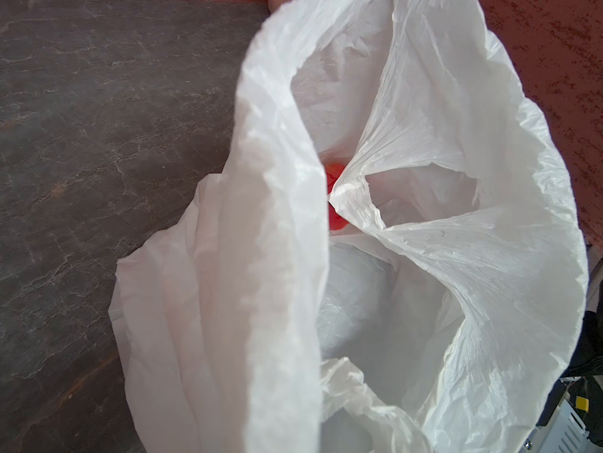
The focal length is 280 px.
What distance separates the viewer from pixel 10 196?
0.242 meters

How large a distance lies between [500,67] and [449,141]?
0.145 ft

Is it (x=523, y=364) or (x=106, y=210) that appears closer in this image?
(x=523, y=364)

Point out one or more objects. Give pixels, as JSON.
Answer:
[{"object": "red fruit", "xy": [337, 217]}]

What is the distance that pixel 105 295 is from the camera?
0.785 feet

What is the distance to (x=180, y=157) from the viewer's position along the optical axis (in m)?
0.338

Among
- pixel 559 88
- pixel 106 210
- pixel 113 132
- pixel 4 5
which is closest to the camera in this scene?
pixel 106 210

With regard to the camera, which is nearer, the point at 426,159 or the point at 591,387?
the point at 426,159

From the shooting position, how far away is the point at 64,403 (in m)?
0.197

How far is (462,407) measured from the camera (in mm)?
169

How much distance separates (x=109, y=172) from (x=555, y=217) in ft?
1.249

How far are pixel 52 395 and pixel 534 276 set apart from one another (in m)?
0.337

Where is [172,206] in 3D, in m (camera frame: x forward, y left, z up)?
(0.304, 0.147, 0.022)

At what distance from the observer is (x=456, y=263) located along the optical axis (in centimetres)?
19.2

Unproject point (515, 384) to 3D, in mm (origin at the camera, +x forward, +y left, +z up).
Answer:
(171, -117, -81)

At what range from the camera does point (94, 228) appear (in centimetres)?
26.0

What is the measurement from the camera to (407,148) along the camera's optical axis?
20.2cm

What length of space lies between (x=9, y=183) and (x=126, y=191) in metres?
0.105
